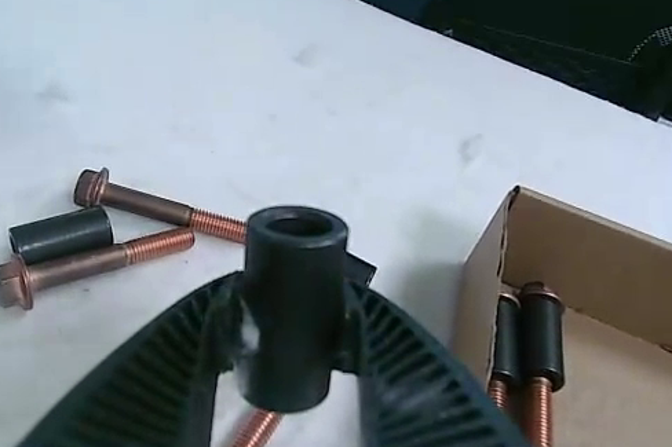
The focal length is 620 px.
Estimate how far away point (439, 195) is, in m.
0.314
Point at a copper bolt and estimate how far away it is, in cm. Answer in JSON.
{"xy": [251, 442], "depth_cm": 20.1}
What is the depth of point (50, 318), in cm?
22.0
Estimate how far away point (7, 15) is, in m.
0.336
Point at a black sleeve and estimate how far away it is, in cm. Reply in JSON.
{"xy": [296, 268], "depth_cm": 11.6}
